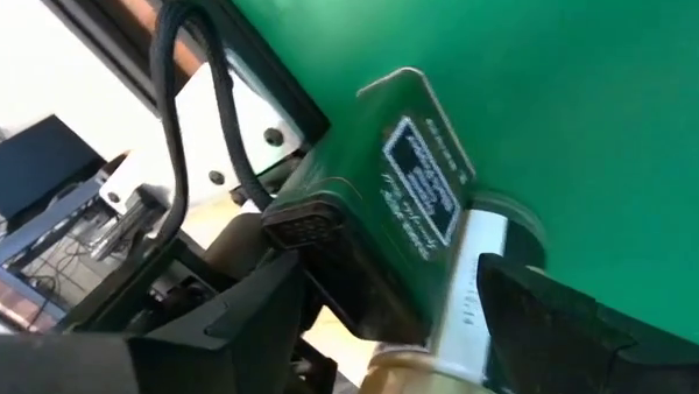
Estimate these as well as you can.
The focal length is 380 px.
Has the point at (232, 206) got more than 16 in of space between it and the camera? Return a boolean. False
What's the z-distance of the point at (386, 233) from the camera, in inches? 4.2 in.
Is the point at (567, 40) less than 7 in away from where the picture was taken? Return a boolean. True
What depth does the camera see the point at (463, 373) at, in inches? 4.1 in.
From the camera, how far is the point at (424, 294), in inches? 4.5 in.
What's the z-distance of the point at (148, 325) from the camera, in inches? 4.4 in.
So how far is the point at (463, 373) from the point at (567, 40), in inches? 4.4 in.
Compute the depth of the point at (147, 281) in camera coordinates. Report lengths in inches. 4.9 in.
